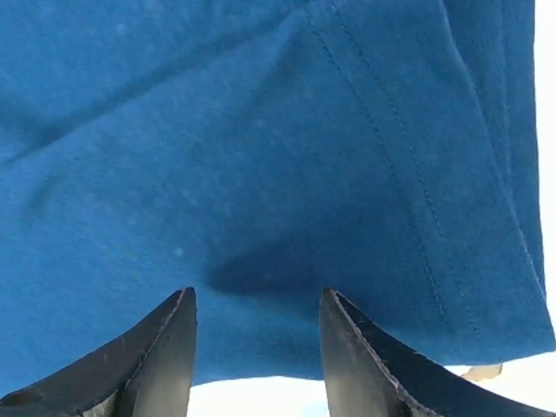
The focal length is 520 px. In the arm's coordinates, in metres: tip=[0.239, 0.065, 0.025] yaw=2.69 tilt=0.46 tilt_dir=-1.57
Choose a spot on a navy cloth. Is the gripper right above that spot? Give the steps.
Navy cloth: at (96, 114)
Spot straight below the gripper: (267, 275)
Offset right in the image: about -0.050 m
Offset up in the image: about 0.049 m
Image right, in the arm's axes = (cos(yaw), sin(yaw)) = (cos(2.69), sin(2.69)) = (-0.900, 0.436)
Image up, in the arm's axes = (-sin(yaw), cos(yaw)) = (-0.436, -0.900)
Move = offset right * image right + offset up * image up = -0.050 * (-0.900, 0.436) + 0.049 * (-0.436, -0.900) = (0.024, -0.066) m
New position = tip + move = (0.239, 0.065) + (0.024, -0.066) = (0.263, -0.001) m
Distance to move = sqrt(0.024^2 + (-0.066)^2) = 0.070 m
Lined up (within 0.02 m)? 0.070 >= 0.02, so no
